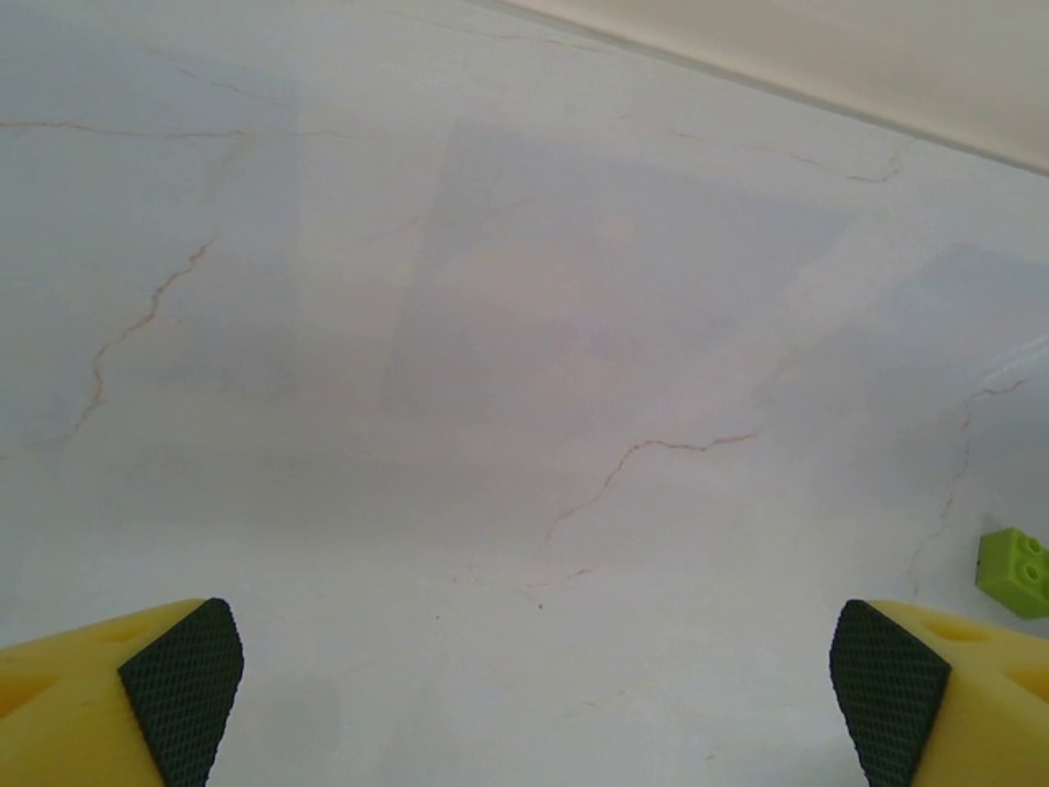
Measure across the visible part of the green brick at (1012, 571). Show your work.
Actual size: about 4.2 cm
Edge pixels: (1012, 528), (1012, 612)
Size in the image = 612 - 528 = 84 px
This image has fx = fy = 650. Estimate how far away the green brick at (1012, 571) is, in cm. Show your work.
Distance = focal length * actual size / size in the image = 650 * 4.2 / 84 = 32.5 cm
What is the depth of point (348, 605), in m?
0.232
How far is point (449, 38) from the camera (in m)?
0.385
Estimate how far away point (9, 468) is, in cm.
21.8
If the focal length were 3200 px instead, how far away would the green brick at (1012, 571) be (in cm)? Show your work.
Distance = focal length * actual size / size in the image = 3200 * 4.2 / 84 = 160.0 cm
